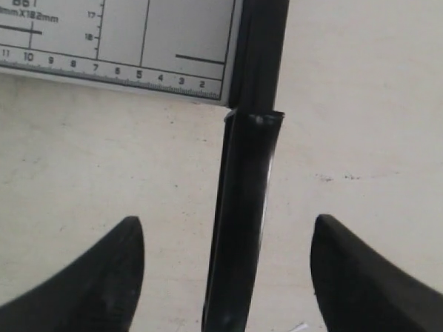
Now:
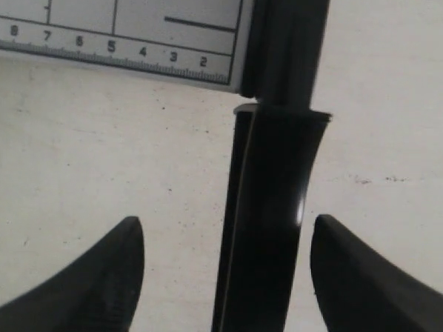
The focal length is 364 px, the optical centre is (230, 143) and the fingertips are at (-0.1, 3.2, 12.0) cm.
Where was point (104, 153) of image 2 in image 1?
[126, 156]
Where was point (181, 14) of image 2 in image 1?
[188, 53]
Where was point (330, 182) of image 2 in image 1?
[301, 180]
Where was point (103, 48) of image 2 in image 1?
[133, 75]
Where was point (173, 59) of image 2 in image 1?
[181, 83]
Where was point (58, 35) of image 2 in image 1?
[103, 66]
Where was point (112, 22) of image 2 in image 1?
[140, 58]
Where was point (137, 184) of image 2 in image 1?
[151, 182]
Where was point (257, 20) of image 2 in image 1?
[239, 55]
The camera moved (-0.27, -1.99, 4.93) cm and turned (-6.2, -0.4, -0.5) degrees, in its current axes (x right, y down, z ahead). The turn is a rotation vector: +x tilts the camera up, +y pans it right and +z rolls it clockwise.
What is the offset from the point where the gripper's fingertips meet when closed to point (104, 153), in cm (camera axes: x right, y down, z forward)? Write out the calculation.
Same point in image 1: (126, 156)
Lens distortion: small
Corrected for the turn = (126, 156) rotated by (6.2, 0.4, 0.5) degrees = (129, 116)
Parallax in y = 116 − 153 = -37 px
Pixels from centre = 116 − 143 = -27 px
Depth = (focal length × move down − pixels from centre × move ahead) / parallax = (364 × (-1.99) − (-27) × 4.93) / (-37) = (-724.36 − (-133.11)) / (-37) = -591.25 / (-37) = 16.0 cm
Right of the camera = (x − centre x) × depth / focal length = (104 − 230) × 16.0 / 364 = -5.5 cm
Down from the camera = (y − centre y) × depth / focal length = (153 − 143) × 16.0 / 364 = 0.4 cm
Offset = (right, down, depth) − fingertips = (-5.5, 0.4, 16.0) − (-0.1, 3.2, 12.0) = (-5.4, -2.8, 4.0) cm
Between the fingers? no
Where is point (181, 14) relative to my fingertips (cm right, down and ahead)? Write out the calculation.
Same point in image 1: (188, 53)
Lens distortion: small
Corrected for the turn = (188, 53) rotated by (6.2, 0.4, 0.5) degrees = (190, 10)
Parallax in x = 190 − 181 = 9 px, too small to triangulate
Depth by eye ≈ 11.9 cm
Right of the camera = (x − centre x) × depth / focal length = (181 − 230) × 11.9 / 364 = -1.6 cm
Down from the camera = (y − centre y) × depth / focal length = (14 − 143) × 11.9 / 364 = -4.2 cm
Offset = (right, down, depth) − fingertips = (-1.6, -4.2, 11.9) − (-0.1, 3.2, 12.0) = (-1.5, -7.4, -0.1) cm
Between the fingers? no
